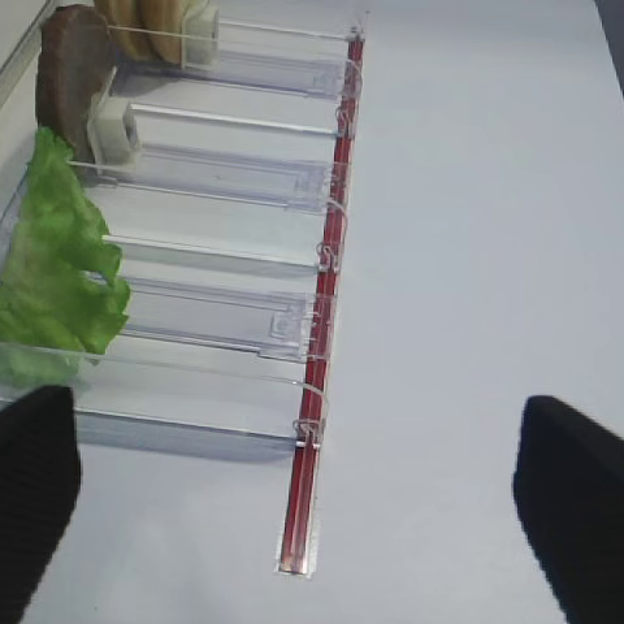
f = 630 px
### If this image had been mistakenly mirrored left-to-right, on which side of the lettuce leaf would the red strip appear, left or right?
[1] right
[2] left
2

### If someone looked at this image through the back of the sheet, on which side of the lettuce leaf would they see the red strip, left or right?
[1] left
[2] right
1

